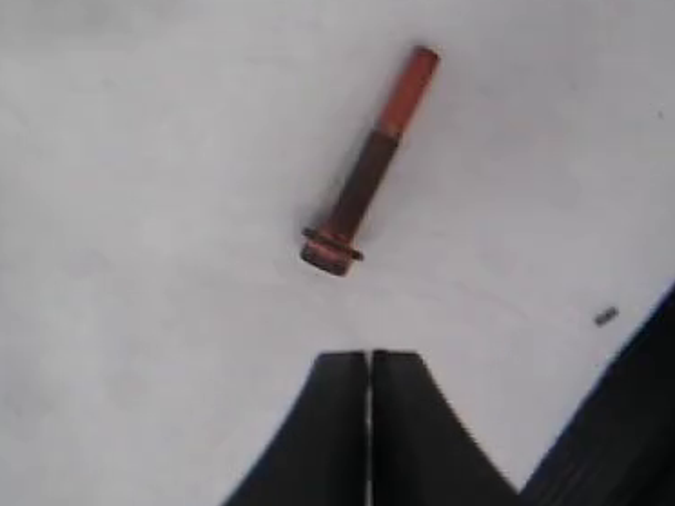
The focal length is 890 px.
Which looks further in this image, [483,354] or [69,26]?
[483,354]

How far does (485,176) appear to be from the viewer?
0.963 ft

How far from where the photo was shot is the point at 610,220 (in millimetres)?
303

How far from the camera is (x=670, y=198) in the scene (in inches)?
11.97

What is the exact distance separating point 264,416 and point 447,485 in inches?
8.87

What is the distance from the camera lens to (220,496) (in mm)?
310

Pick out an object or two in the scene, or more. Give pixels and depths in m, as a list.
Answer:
- white sheet (53,147): 0.273 m
- loose bolt (369,156): 0.278 m

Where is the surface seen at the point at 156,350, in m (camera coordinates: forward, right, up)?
(0.294, -0.058, -0.031)

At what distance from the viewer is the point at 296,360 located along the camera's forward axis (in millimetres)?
301

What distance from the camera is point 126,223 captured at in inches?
11.10

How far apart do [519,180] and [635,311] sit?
6.4 cm

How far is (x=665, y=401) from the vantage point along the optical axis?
324 millimetres

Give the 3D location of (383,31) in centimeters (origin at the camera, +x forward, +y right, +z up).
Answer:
(27.7, 1.5, 7.0)

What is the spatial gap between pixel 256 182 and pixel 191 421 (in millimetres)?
83

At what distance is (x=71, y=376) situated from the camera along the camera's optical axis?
292mm

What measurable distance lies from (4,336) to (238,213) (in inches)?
3.20

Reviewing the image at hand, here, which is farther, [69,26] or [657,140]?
[657,140]

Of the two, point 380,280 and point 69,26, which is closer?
point 69,26
